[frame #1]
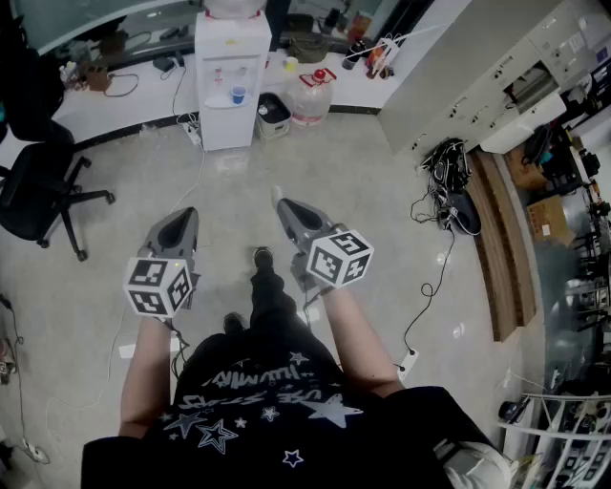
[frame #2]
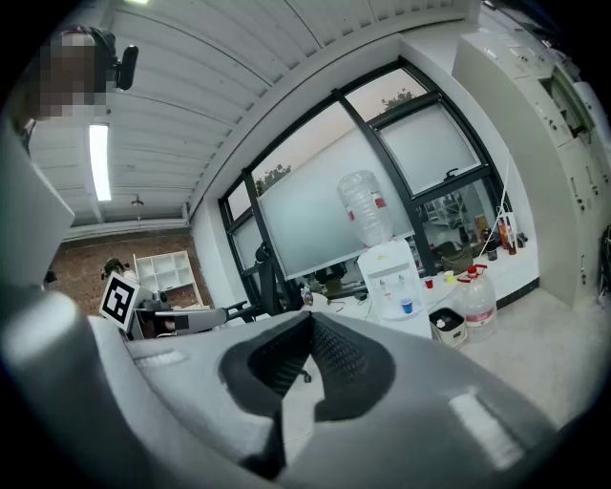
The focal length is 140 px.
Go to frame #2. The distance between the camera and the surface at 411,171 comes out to 1.1 metres.
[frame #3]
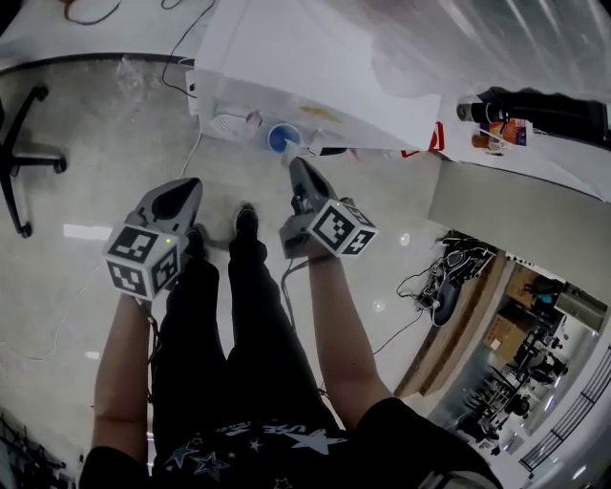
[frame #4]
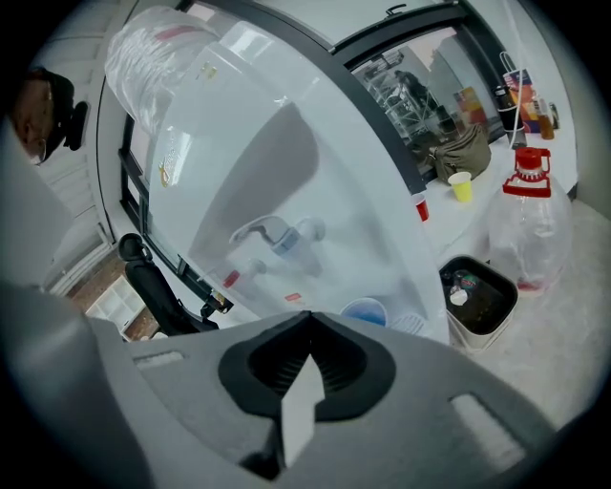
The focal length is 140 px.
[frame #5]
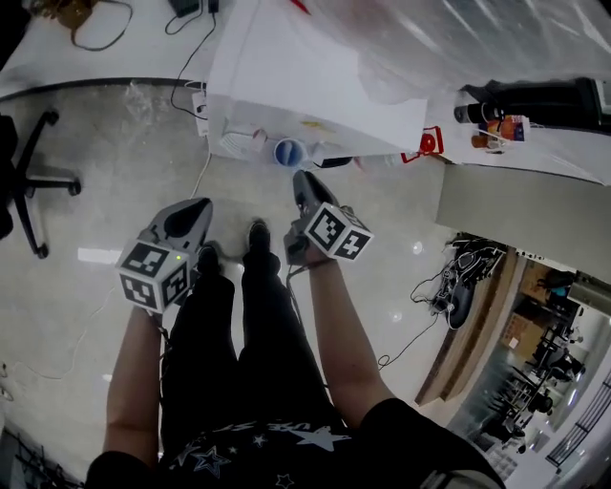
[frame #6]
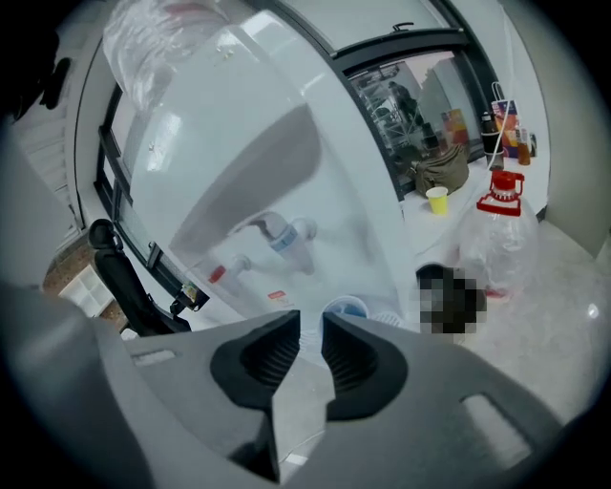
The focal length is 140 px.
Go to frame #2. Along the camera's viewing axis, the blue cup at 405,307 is 0.7 metres out.
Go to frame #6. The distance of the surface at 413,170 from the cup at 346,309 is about 0.6 metres.
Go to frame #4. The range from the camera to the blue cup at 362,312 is 0.2 metres.
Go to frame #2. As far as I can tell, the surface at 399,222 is 1.2 metres from the camera.
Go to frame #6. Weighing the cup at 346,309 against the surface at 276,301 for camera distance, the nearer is the cup at 346,309.
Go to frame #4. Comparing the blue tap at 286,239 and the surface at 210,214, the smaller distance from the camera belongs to the blue tap at 286,239.
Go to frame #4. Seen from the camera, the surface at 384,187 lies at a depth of 0.1 metres.
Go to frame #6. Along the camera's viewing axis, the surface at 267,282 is 0.2 metres out.
